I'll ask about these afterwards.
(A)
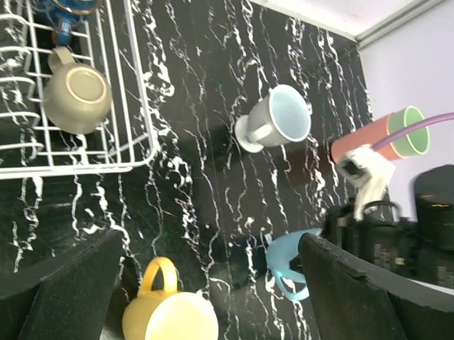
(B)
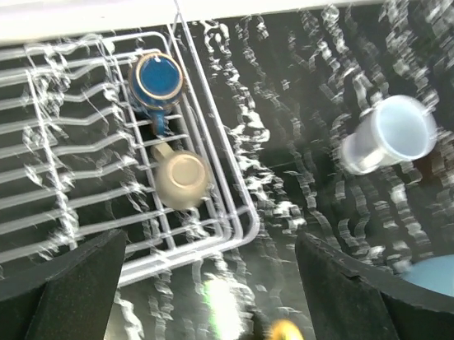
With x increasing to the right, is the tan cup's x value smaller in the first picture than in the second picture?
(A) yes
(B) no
(A) yes
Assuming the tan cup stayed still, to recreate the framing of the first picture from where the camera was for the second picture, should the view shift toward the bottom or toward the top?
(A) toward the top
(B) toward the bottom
(B) toward the bottom
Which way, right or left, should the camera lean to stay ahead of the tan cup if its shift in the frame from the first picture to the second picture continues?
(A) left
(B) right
(B) right
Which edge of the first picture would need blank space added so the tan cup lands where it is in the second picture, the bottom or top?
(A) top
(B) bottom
(A) top
